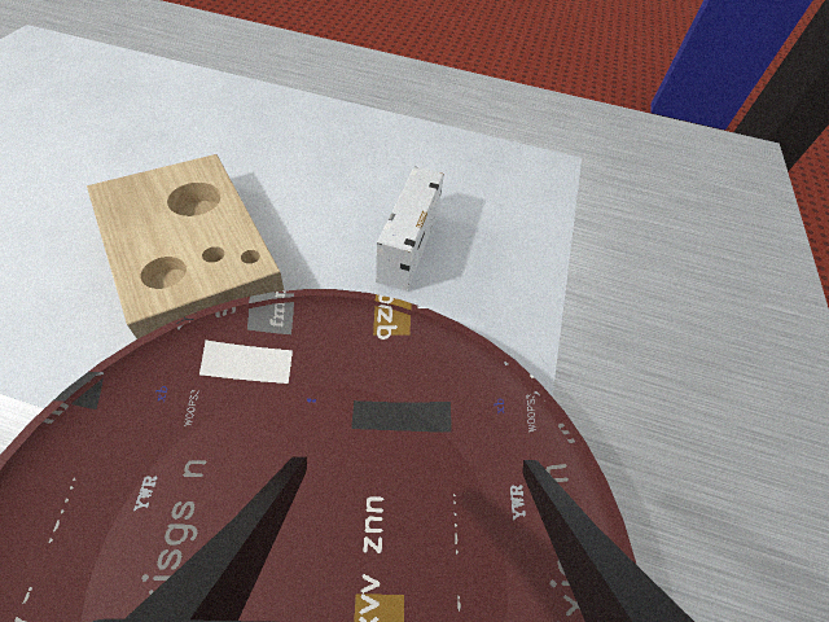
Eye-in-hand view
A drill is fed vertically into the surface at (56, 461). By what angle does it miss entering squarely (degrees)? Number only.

23

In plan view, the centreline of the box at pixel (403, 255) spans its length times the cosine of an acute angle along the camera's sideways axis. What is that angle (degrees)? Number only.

73

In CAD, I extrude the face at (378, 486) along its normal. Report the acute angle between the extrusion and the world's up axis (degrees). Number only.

0

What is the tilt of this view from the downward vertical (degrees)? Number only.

37

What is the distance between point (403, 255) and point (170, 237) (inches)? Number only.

5.0

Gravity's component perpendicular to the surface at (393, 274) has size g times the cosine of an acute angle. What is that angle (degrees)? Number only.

90

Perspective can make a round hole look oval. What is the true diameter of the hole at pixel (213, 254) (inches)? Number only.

0.5

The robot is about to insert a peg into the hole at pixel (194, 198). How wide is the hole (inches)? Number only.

1.2

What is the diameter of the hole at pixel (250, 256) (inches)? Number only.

0.4

